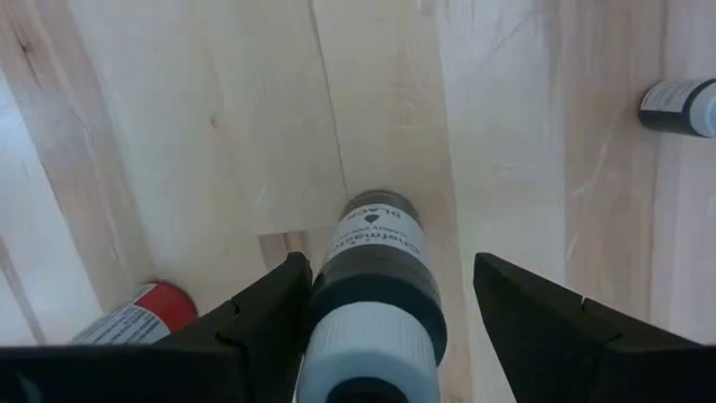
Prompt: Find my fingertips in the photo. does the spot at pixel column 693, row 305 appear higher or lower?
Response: lower

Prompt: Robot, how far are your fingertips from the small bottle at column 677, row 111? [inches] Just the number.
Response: 4.1

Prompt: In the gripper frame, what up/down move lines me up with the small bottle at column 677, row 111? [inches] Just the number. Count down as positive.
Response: -1.7

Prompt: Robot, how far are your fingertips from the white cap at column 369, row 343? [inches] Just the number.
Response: 1.9

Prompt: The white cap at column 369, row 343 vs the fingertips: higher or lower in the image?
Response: lower

